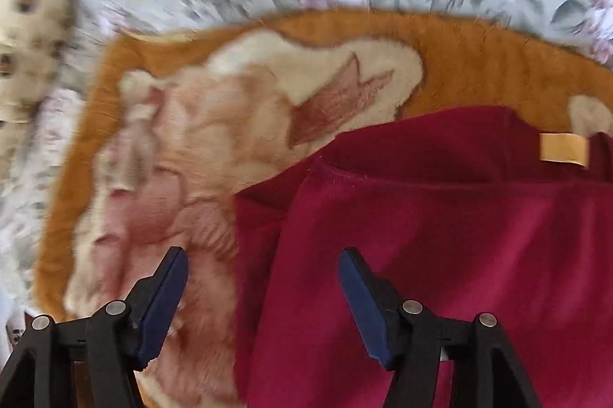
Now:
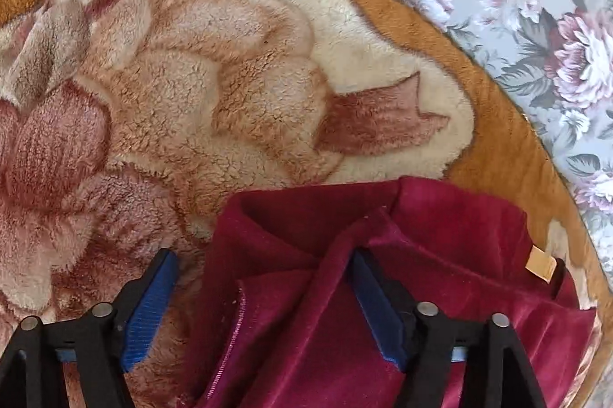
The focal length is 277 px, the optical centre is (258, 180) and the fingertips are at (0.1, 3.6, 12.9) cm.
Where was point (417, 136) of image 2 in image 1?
[361, 102]
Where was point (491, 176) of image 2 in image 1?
[456, 93]
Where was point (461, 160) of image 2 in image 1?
[414, 97]
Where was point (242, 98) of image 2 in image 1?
[244, 136]
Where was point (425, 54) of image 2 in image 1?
[354, 37]
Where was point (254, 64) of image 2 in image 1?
[245, 114]
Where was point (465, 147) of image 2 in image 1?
[417, 84]
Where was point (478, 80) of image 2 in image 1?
[411, 24]
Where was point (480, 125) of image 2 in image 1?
[427, 58]
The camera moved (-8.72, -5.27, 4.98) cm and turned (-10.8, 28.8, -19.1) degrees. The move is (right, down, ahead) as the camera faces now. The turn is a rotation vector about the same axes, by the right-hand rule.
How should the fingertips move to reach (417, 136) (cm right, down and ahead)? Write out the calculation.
Same point in image 1: (361, 102)
Lens distortion: large, but it mostly cancels out here
Without the rotation = (361, 102) rotated by (10.8, -28.8, 19.1) degrees = (249, 66)
Disparity in x = 249 - 417 = -168 px
Pixels from centre = 249 - 258 = -9 px
Depth = (focal length × move right - pixels from centre × move ahead) / disparity = (277 × (-8.72) - (-9) × 4.98) / (-168) = (-2415.44 - (-44.82)) / (-168) = -2370.62 / (-168) = 14.1 cm
Right of the camera ≈ 9.2 cm
Down from the camera ≈ -2.6 cm
Offset = (right, down, depth) - fingertips = (9.2, -2.6, 14.1) - (0.1, 3.6, 12.9) = (9.1, -6.2, 1.2) cm
Would closing now pinch that exact spot? no
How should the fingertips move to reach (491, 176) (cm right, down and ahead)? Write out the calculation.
Same point in image 1: (456, 93)
Lens distortion: too large to triangulate
Depth ≈ 13.6 cm
Right of the camera ≈ 15.5 cm
Down from the camera ≈ -0.3 cm
Offset = (right, down, depth) - fingertips = (15.5, -0.3, 13.6) - (0.1, 3.6, 12.9) = (15.4, -3.9, 0.7) cm
Would closing now pinch that exact spot? no
